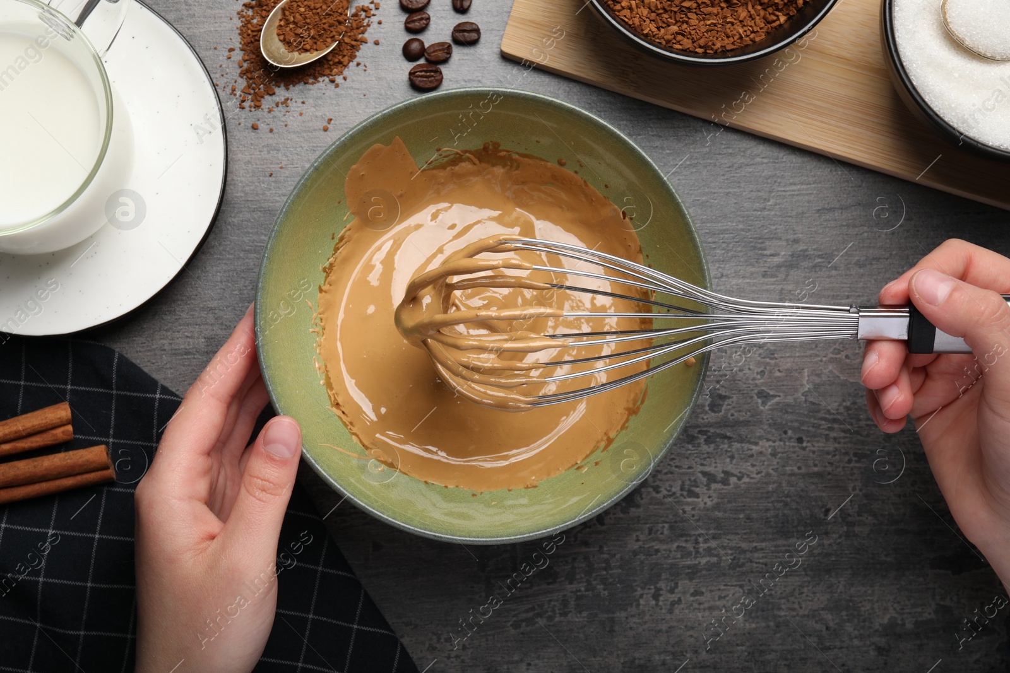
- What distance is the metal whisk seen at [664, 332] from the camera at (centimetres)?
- 30.0 cm.
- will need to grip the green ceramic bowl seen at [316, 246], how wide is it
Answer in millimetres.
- 190 mm.
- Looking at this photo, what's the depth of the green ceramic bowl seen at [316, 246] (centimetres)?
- 34.1 cm.
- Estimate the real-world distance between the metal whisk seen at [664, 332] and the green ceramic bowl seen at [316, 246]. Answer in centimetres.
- 15.2 cm.
